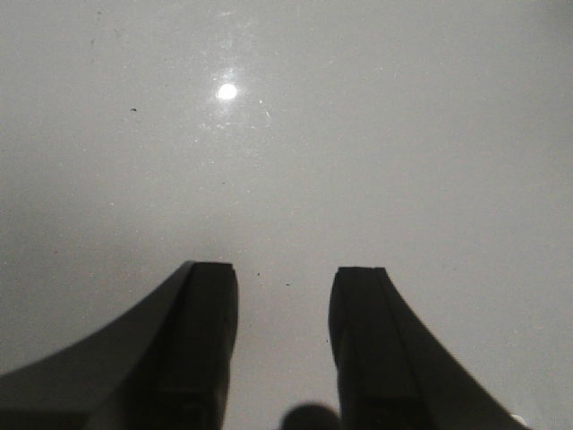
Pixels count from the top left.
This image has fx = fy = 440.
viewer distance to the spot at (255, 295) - 0.221 m
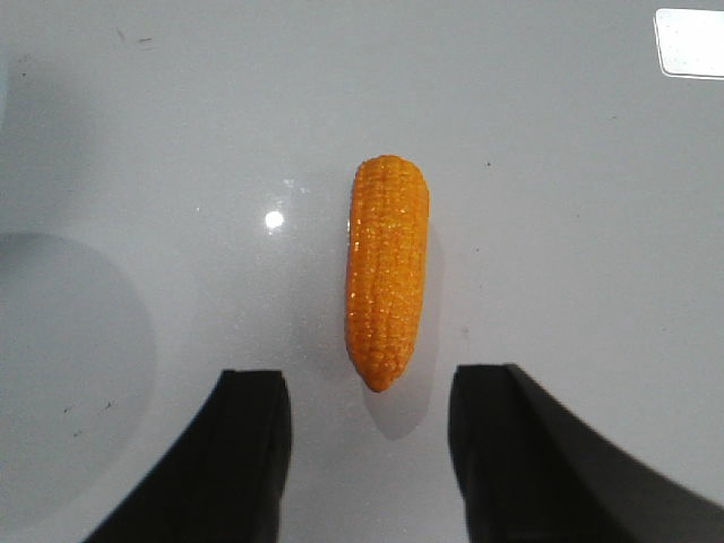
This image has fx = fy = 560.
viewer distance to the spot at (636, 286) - 0.324 m
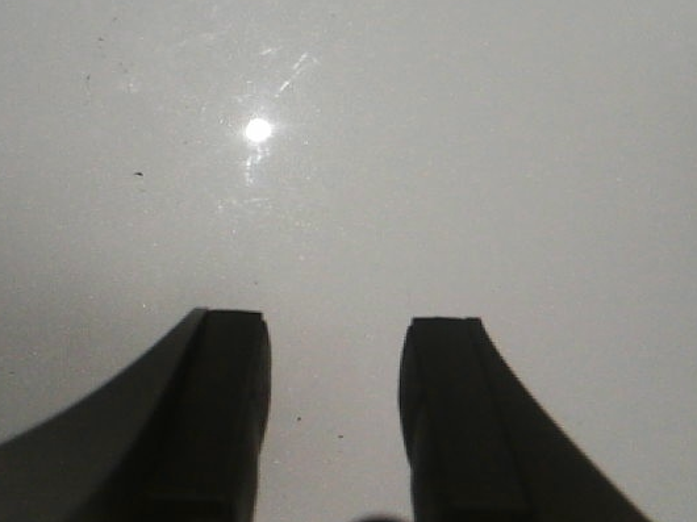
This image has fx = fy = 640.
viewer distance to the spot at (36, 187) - 0.257 m
